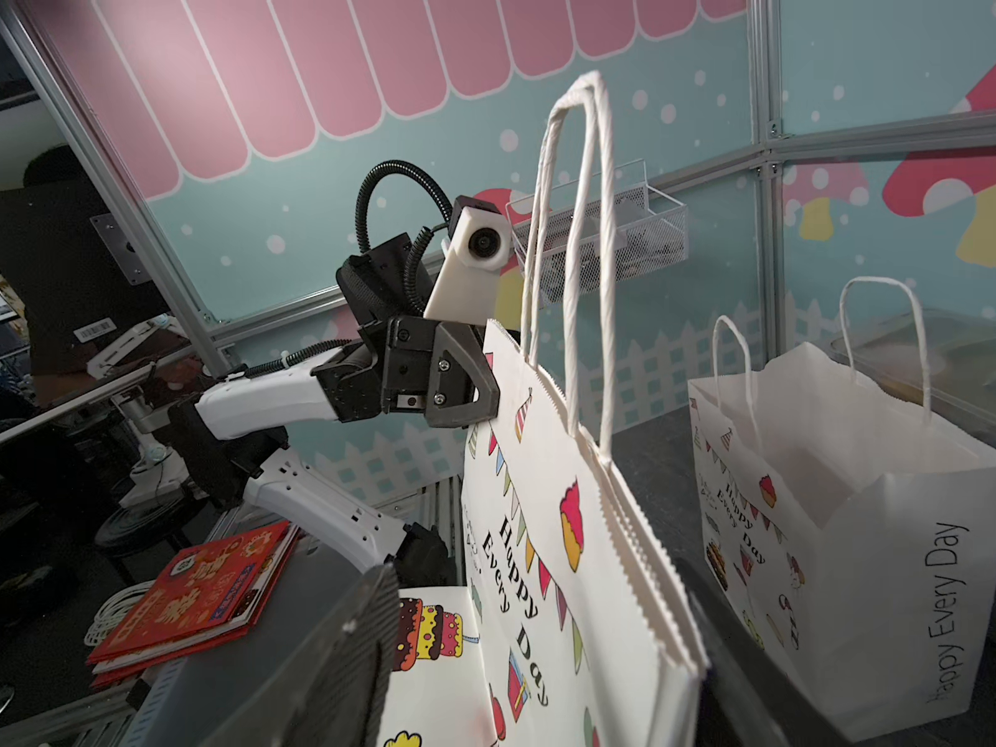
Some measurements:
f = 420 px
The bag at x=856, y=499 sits 30.3 centimetres from the gripper's fingertips.
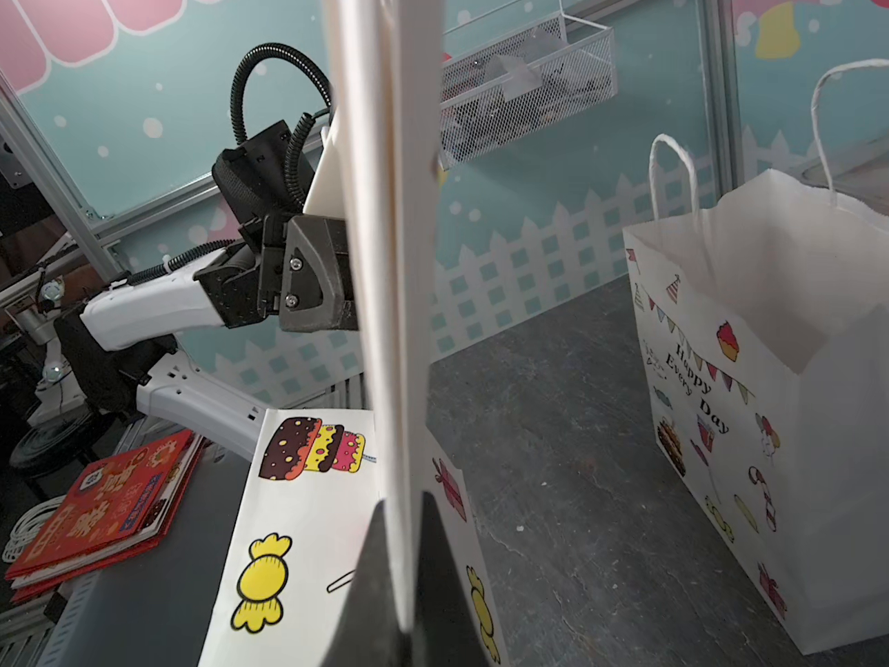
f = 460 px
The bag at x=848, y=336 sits 29.6 centimetres from the gripper's fingertips.
